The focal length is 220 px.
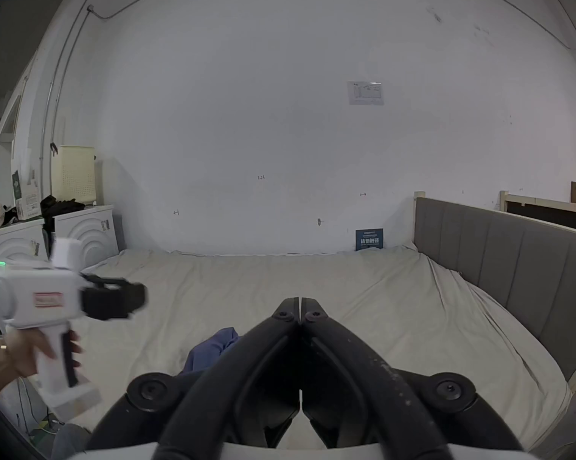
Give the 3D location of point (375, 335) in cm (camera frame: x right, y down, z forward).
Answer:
(22.8, 28.9, 50.6)

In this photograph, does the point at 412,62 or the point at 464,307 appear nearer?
the point at 464,307

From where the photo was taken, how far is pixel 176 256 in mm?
1226

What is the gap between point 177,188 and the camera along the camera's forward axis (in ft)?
4.39

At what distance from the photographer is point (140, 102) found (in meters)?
1.24

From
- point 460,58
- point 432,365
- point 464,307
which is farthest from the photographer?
point 460,58

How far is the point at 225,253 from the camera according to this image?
138.6 centimetres

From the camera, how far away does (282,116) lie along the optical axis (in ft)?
3.81

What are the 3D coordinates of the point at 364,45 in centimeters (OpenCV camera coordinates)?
(48.3, -119.3, 98.0)

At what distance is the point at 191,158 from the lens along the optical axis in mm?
1283

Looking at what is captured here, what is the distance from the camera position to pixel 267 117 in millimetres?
1172

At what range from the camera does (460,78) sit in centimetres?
92.2

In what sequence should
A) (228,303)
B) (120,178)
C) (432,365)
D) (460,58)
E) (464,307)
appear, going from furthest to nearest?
(120,178)
(460,58)
(228,303)
(464,307)
(432,365)

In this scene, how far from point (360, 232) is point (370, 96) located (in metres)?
0.85

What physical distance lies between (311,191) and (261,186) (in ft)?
0.98

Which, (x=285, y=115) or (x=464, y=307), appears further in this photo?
(x=285, y=115)

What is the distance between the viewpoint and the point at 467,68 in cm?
88.3

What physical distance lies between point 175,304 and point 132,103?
163.1 cm

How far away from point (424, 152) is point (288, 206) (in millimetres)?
928

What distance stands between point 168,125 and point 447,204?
1737mm

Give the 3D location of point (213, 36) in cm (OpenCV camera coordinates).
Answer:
(-58.2, -137.2, 106.3)

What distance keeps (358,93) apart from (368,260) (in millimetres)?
980

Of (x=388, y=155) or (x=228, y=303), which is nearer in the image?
(x=228, y=303)
